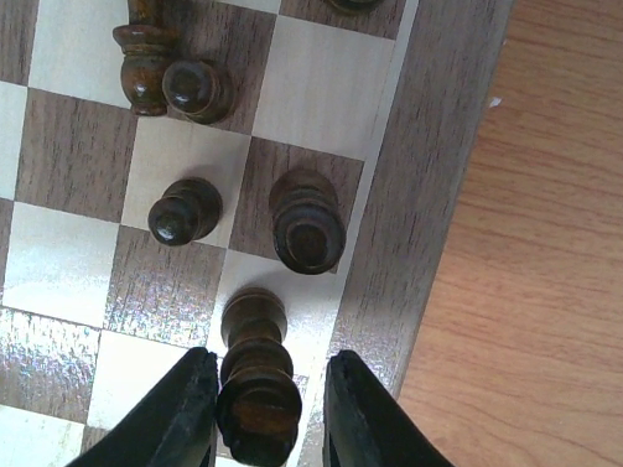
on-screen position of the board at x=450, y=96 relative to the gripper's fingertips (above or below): above
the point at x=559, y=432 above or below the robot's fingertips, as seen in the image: below
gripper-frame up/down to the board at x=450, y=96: 1.6 inches up
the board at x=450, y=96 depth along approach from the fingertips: 2.0 inches
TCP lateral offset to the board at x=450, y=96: 1.7 inches to the right
